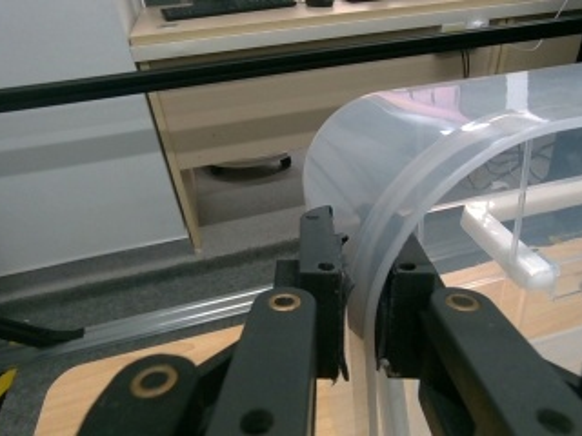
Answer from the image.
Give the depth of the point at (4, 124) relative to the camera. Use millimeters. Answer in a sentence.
The estimated depth of the point at (4, 124) from the camera is 1065 mm.
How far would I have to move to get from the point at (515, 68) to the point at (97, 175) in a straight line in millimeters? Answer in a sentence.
The direct distance between the point at (515, 68) and the point at (97, 175) works out to 1435 mm.
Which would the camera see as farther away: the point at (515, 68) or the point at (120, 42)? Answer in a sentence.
Measured from the camera, the farther of the point at (515, 68) and the point at (120, 42) is the point at (515, 68).
